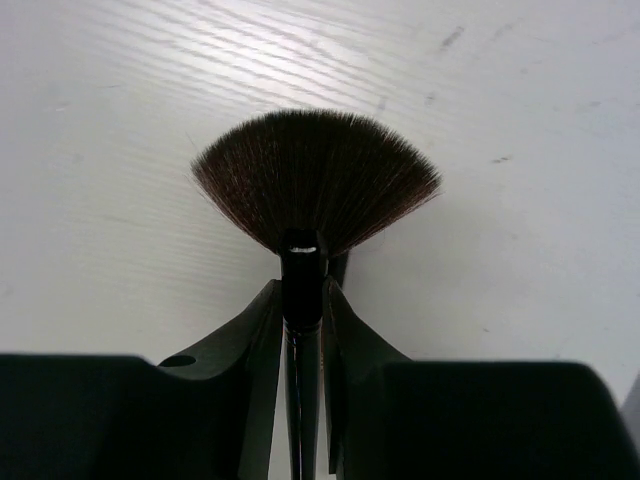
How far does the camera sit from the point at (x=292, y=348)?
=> 139 mm.
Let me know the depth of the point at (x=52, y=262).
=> 189 mm.
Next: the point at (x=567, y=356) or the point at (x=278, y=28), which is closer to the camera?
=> The point at (x=278, y=28).
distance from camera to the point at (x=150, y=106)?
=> 172 mm.
